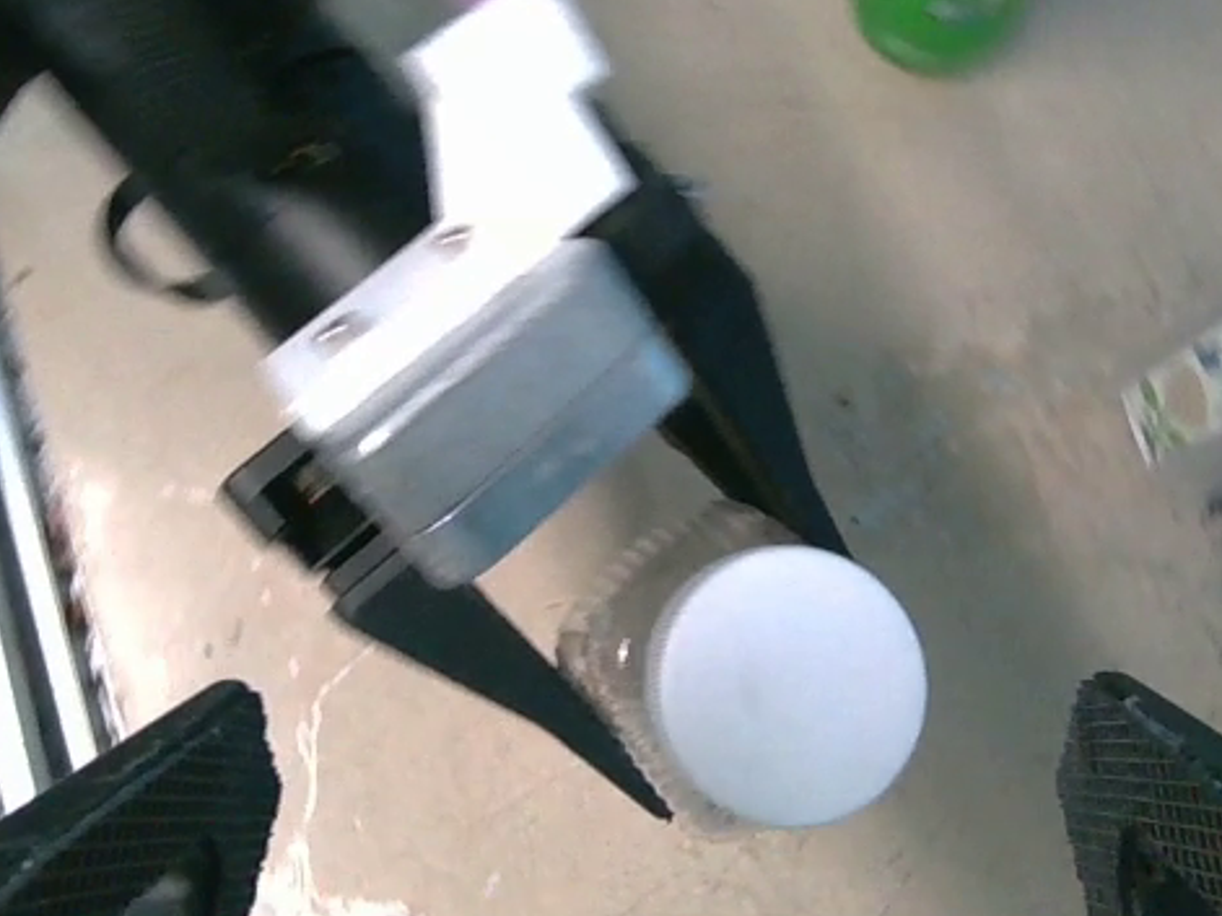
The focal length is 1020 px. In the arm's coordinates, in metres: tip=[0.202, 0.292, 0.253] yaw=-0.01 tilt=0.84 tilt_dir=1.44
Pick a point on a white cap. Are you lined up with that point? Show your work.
White cap: at (787, 681)
Where the gripper would land if it went straight down: (595, 743)
Gap right in the image ≈ 0.023 m
Gap up in the image ≈ 0.007 m
Image right, in the arm's axes = (cos(yaw), sin(yaw)) = (cos(-0.01), sin(-0.01)) = (1.000, -0.010)
Image up, in the arm's axes = (-sin(yaw), cos(yaw)) = (0.010, 1.000)
Move = gap right × image right + gap up × image up = 0.023 × (1.000, -0.010) + 0.007 × (0.010, 1.000) = (0.023, 0.007) m
Target = tip + move = (0.202, 0.292) + (0.023, 0.007) = (0.225, 0.299) m
Distance to move = √(0.023² + 0.007²) = 0.024 m
Lined up (within 0.02 m)? 0.024 ≥ 0.02, so no
